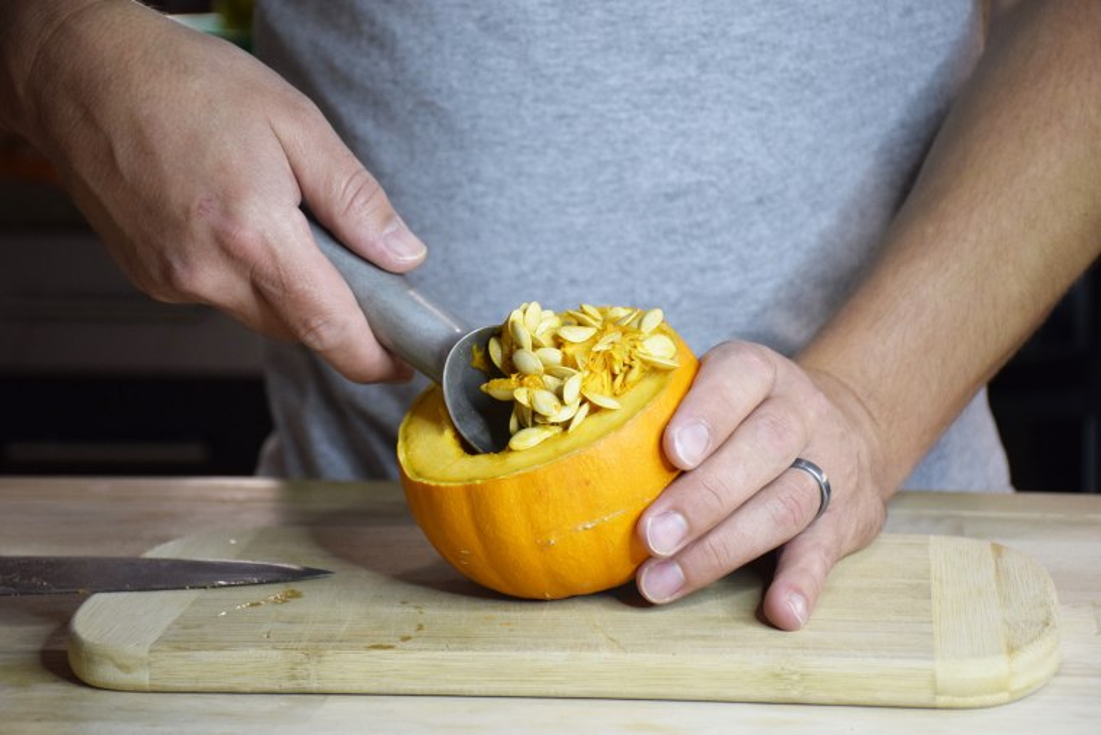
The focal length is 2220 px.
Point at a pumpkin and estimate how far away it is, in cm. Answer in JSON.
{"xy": [545, 490], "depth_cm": 75.8}
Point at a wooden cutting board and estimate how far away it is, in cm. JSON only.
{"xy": [591, 638], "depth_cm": 75.9}
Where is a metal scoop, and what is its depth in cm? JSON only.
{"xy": [426, 342], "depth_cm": 79.8}
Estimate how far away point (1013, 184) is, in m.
0.92
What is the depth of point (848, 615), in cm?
78.0
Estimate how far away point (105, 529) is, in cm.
93.8
